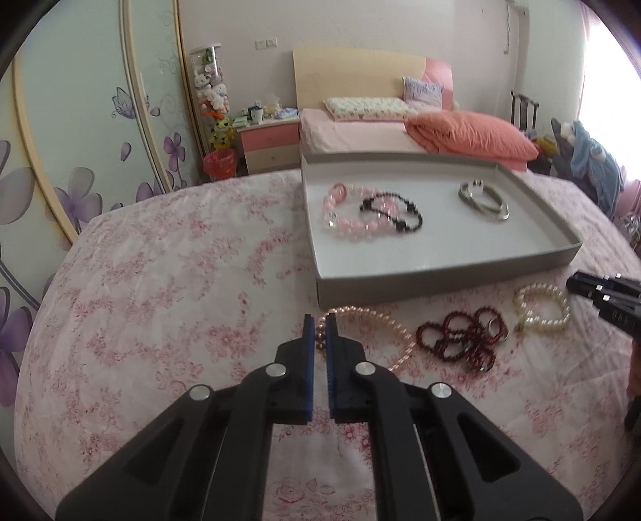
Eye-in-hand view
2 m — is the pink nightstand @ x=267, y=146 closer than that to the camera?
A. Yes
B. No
A
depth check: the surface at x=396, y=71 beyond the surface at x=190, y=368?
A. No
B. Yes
B
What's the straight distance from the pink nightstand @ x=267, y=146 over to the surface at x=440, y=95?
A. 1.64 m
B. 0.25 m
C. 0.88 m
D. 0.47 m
A
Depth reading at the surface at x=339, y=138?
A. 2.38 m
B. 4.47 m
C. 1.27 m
C
